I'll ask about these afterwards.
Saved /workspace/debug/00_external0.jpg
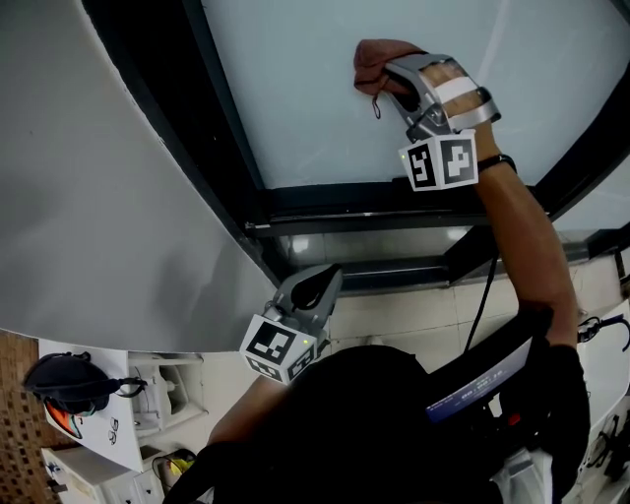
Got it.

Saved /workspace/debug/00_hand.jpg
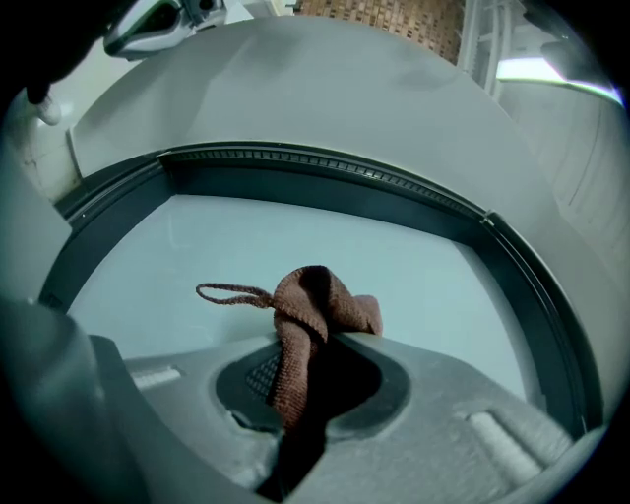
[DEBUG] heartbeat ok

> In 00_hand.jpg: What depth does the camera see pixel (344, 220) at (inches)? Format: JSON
{"value_in": 10.0}
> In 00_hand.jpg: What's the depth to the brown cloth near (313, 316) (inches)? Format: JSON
{"value_in": 3.6}
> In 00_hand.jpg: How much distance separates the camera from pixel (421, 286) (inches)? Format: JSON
{"value_in": 6.7}
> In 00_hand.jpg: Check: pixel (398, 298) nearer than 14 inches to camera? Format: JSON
{"value": true}
